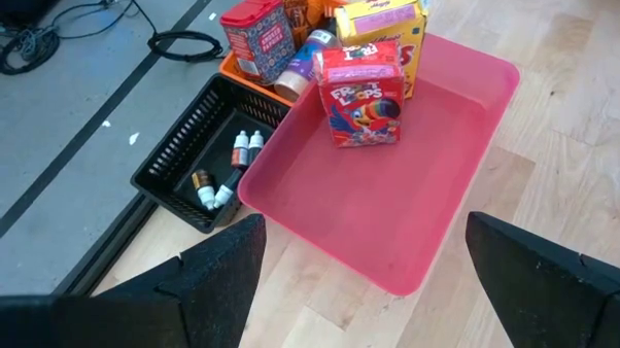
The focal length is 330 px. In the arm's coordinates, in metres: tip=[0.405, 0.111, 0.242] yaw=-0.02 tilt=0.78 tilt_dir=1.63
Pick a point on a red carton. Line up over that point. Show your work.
Red carton: at (360, 75)
Spot straight below the gripper: (362, 287)
Offset right in the picture ≈ 0.005 m
Offset up in the picture ≈ 0.153 m
Picture right, in the arm's axes = (cos(yaw), sin(yaw)) = (cos(-0.02), sin(-0.02)) = (1.000, -0.020)
Picture up, in the arm's axes = (-sin(yaw), cos(yaw)) = (0.020, 1.000)
Move = offset right · picture right + offset up · picture up = 0.005 · (1.000, -0.020) + 0.153 · (0.020, 1.000) = (0.008, 0.153) m
Target = tip + move = (0.405, 0.111) + (0.008, 0.153) = (0.413, 0.264) m
Distance to move = √(0.008² + 0.153²) = 0.153 m
Lined up to begin with (within 0.02 m)? 0.153 ≥ 0.02, so no
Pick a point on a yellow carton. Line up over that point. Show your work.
Yellow carton: at (381, 19)
Spot straight below the gripper: (362, 287)
Offset right in the picture ≈ 0.025 m
Offset up in the picture ≈ 0.211 m
Picture right, in the arm's axes = (cos(yaw), sin(yaw)) = (cos(-0.02), sin(-0.02)) = (1.000, -0.020)
Picture up, in the arm's axes = (-sin(yaw), cos(yaw)) = (0.020, 1.000)
Move = offset right · picture right + offset up · picture up = 0.025 · (1.000, -0.020) + 0.211 · (0.020, 1.000) = (0.029, 0.210) m
Target = tip + move = (0.405, 0.111) + (0.029, 0.210) = (0.434, 0.321) m
Distance to move = √(0.029² + 0.210²) = 0.212 m
Lined up to begin with (within 0.02 m)? 0.212 ≥ 0.02, so no
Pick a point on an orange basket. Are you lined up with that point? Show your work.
Orange basket: at (230, 70)
Spot straight below the gripper: (362, 287)
Offset right in the picture ≈ -0.145 m
Offset up in the picture ≈ 0.235 m
Picture right, in the arm's axes = (cos(yaw), sin(yaw)) = (cos(-0.02), sin(-0.02)) = (1.000, -0.020)
Picture up, in the arm's axes = (-sin(yaw), cos(yaw)) = (0.020, 1.000)
Move = offset right · picture right + offset up · picture up = -0.145 · (1.000, -0.020) + 0.235 · (0.020, 1.000) = (-0.140, 0.238) m
Target = tip + move = (0.405, 0.111) + (-0.140, 0.238) = (0.265, 0.349) m
Distance to move = √((-0.140)² + 0.238²) = 0.276 m
Lined up (within 0.02 m)? 0.276 ≥ 0.02, so no
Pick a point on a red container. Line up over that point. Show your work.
Red container: at (254, 22)
Spot straight below the gripper: (362, 287)
Offset right in the picture ≈ -0.101 m
Offset up in the picture ≈ 0.252 m
Picture right, in the arm's axes = (cos(yaw), sin(yaw)) = (cos(-0.02), sin(-0.02)) = (1.000, -0.020)
Picture up, in the arm's axes = (-sin(yaw), cos(yaw)) = (0.020, 1.000)
Move = offset right · picture right + offset up · picture up = -0.101 · (1.000, -0.020) + 0.252 · (0.020, 1.000) = (-0.096, 0.254) m
Target = tip + move = (0.405, 0.111) + (-0.096, 0.254) = (0.309, 0.365) m
Distance to move = √((-0.096)² + 0.254²) = 0.272 m
Lined up to begin with (within 0.02 m)? 0.272 ≥ 0.02, so no
